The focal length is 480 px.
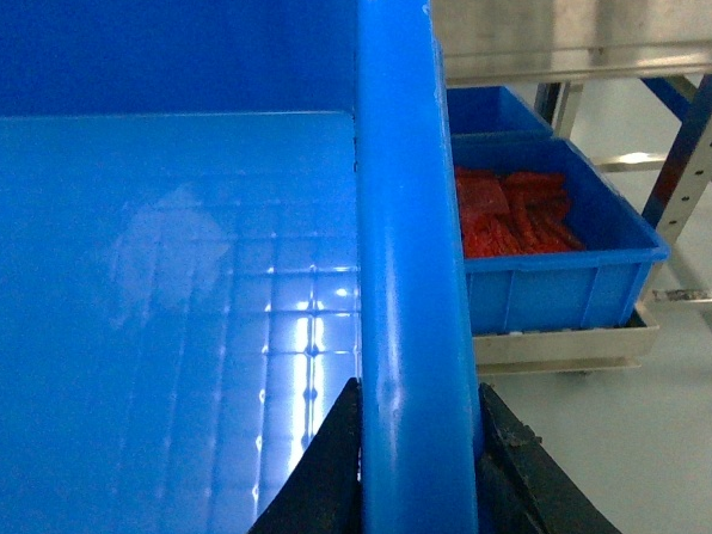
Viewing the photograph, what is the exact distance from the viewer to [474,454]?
0.079 m

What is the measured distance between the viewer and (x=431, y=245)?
0.082 metres

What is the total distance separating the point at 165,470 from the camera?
0.696 feet

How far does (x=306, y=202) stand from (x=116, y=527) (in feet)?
0.588

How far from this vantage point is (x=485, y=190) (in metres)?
0.997

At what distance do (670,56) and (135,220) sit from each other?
1.637ft

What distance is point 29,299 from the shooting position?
24.6cm

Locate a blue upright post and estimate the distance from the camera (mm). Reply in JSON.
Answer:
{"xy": [689, 137], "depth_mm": 710}

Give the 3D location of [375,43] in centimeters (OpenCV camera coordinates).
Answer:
(0.4, -4.6, 9.9)

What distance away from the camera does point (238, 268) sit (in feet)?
0.831

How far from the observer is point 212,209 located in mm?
267

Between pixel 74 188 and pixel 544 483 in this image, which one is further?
pixel 74 188

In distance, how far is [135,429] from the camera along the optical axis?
0.220m

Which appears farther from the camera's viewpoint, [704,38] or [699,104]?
[699,104]

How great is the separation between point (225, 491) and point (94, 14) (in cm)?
23.1

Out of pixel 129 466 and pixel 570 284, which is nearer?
pixel 129 466

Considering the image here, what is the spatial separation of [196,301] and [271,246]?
4.8 cm

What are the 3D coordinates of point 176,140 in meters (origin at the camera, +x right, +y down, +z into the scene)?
(-0.106, -0.075, 0.284)
